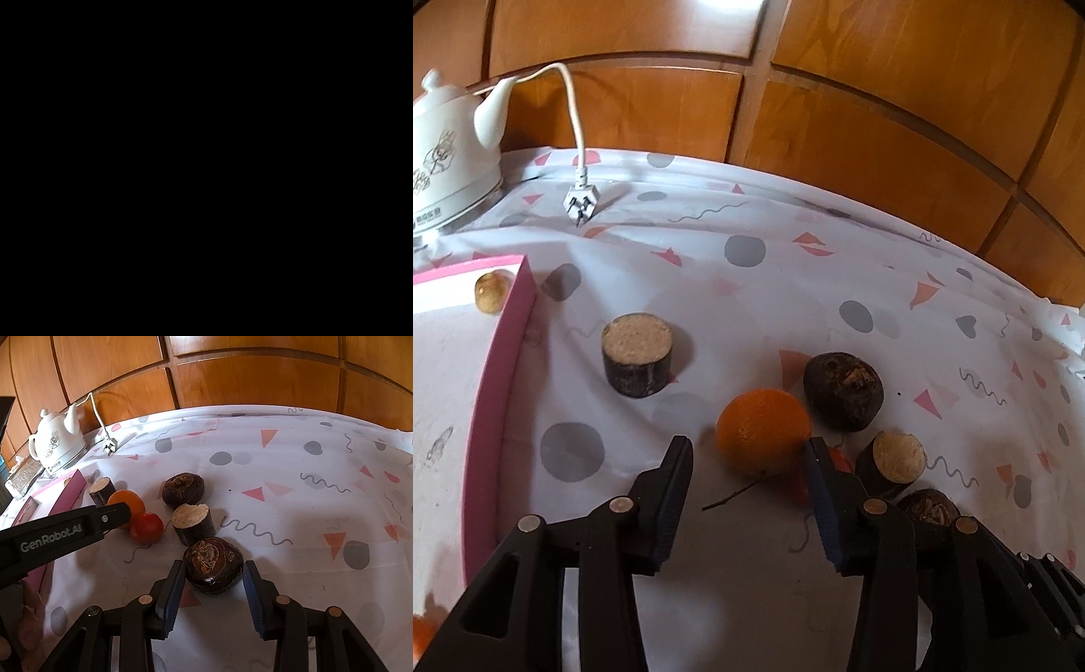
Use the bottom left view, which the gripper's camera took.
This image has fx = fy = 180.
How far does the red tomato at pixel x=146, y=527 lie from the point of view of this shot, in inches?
5.9 inches
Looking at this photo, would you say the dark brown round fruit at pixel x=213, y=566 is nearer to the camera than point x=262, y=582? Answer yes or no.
No
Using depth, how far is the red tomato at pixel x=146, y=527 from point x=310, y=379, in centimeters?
41.5 centimeters
